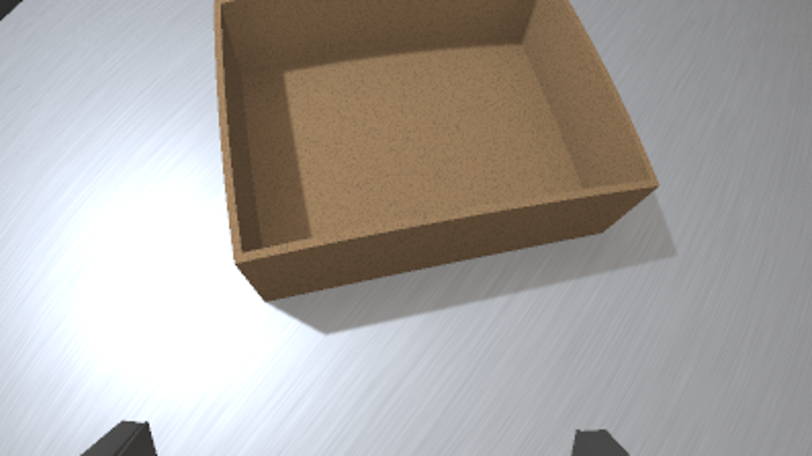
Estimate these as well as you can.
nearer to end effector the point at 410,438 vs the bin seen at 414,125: point at 410,438
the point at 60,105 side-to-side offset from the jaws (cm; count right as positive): -30.5
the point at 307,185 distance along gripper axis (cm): 26.5
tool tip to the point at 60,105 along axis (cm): 30.0
